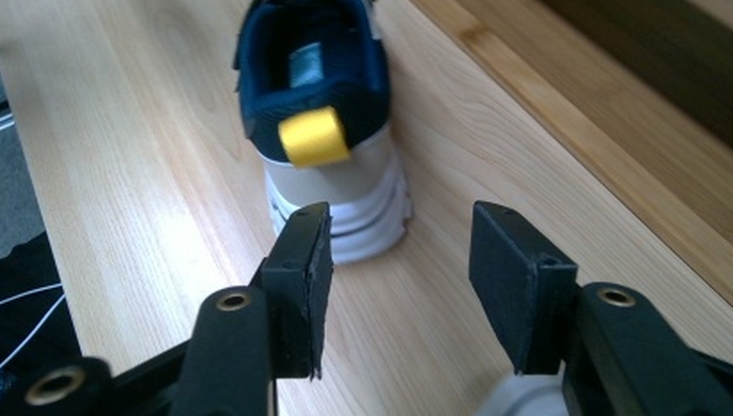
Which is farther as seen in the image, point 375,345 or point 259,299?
point 375,345

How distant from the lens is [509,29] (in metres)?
0.284

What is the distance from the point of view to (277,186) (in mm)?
193

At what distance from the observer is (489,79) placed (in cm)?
27.3

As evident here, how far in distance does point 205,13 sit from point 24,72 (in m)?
0.147

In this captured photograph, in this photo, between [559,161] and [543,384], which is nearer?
[543,384]

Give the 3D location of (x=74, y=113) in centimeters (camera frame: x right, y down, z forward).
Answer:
(-21.4, -6.9, 28.3)

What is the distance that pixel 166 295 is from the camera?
222 mm

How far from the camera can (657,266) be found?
0.697 feet

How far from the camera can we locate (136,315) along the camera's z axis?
0.718ft

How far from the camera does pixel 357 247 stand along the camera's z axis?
20.5 cm

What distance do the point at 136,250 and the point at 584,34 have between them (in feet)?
1.109

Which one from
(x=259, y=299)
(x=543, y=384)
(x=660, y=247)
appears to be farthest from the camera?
(x=660, y=247)

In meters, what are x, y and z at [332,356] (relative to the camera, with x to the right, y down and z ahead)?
(-0.018, 0.077, 0.203)

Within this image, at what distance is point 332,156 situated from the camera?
0.485 ft

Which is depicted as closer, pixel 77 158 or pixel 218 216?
pixel 218 216

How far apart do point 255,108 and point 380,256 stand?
0.360ft

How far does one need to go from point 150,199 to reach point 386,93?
0.566ft

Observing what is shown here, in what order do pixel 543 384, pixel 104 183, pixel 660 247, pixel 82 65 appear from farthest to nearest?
pixel 82 65
pixel 104 183
pixel 660 247
pixel 543 384

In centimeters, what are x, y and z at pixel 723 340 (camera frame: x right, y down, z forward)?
(18.2, 6.7, 19.5)

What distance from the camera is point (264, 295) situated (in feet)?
0.232

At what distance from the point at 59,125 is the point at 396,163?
0.249 m

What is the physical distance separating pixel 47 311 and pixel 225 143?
0.580 feet
